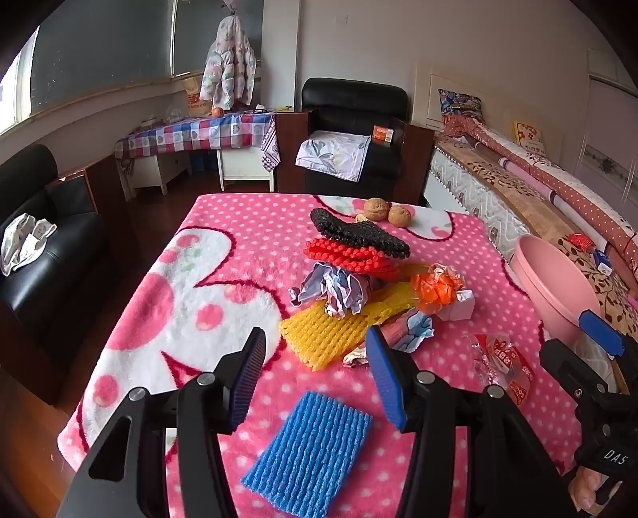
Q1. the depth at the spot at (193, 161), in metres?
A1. 1.83

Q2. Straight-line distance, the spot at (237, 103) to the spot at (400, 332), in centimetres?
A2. 187

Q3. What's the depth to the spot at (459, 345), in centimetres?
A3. 21

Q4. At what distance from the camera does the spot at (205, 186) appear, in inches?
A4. 65

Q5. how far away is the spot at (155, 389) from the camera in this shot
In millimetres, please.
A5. 154

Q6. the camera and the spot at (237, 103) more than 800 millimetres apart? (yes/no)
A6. Yes

